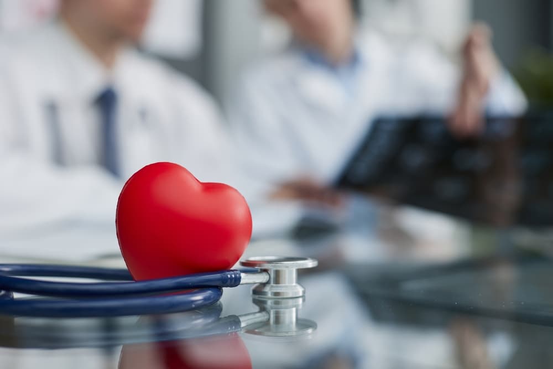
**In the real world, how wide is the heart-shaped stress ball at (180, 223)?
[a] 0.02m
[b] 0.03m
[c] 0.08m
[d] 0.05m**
[c]

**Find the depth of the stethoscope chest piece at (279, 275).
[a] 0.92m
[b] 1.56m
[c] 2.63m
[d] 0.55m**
[d]

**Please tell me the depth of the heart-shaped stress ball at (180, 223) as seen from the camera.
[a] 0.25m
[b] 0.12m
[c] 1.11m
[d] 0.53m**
[d]

